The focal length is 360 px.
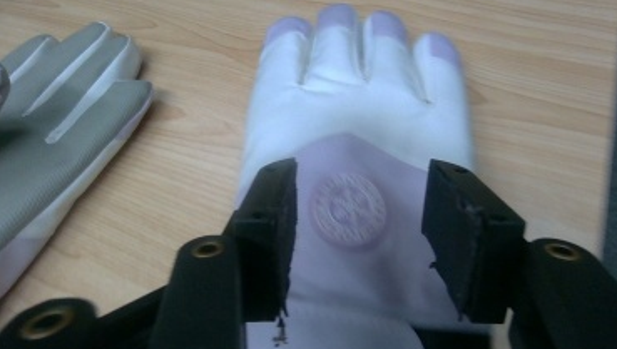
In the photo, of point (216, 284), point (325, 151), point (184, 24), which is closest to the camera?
point (216, 284)

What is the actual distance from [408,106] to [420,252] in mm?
72

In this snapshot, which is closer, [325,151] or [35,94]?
[325,151]

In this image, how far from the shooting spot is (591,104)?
0.18m

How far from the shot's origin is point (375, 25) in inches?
7.74

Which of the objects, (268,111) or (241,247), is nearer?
(241,247)

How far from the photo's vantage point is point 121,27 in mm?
274

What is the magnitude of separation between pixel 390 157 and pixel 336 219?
0.04m

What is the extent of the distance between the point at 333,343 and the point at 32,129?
0.20 m

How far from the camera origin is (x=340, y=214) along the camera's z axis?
0.443 feet

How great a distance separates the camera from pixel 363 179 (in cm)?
14.1

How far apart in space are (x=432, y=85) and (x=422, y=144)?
35mm

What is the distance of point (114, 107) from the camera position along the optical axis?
8.14 inches

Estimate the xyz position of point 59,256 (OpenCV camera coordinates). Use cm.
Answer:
(-12.8, 4.2, 19.2)

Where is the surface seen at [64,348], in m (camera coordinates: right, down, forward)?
(-0.034, 0.024, 0.052)

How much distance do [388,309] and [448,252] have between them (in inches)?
1.05

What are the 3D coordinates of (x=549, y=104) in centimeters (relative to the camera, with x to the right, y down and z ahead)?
(12.9, -3.8, 18.8)

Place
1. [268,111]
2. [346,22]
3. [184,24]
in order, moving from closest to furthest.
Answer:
[268,111] → [346,22] → [184,24]

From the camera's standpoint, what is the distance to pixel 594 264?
6.2 centimetres

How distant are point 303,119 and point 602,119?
155mm

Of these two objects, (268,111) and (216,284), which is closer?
(216,284)

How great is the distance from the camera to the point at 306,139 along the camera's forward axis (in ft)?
0.50

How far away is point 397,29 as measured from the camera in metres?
0.19
